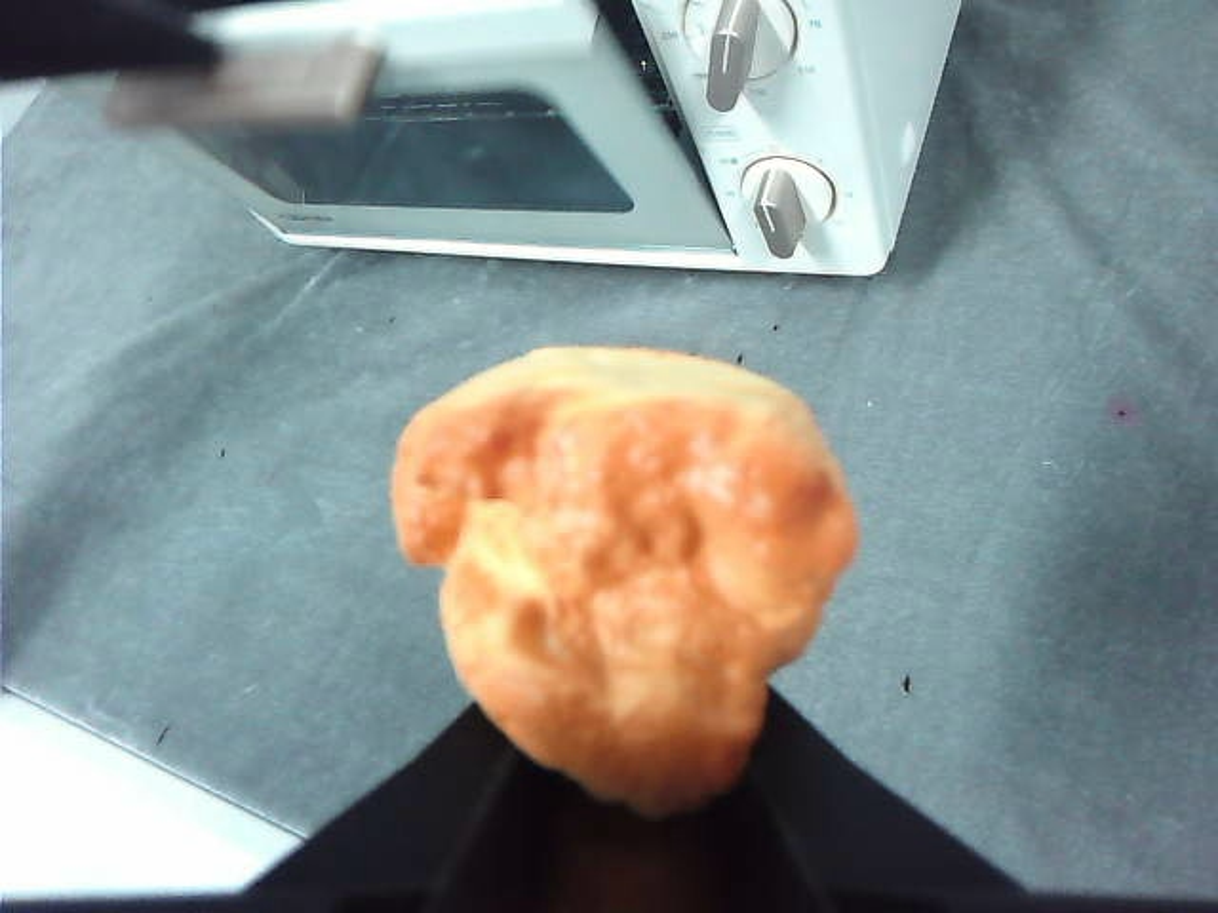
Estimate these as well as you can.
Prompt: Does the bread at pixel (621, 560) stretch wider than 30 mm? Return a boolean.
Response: true

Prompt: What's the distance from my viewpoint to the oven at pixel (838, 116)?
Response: 291 mm

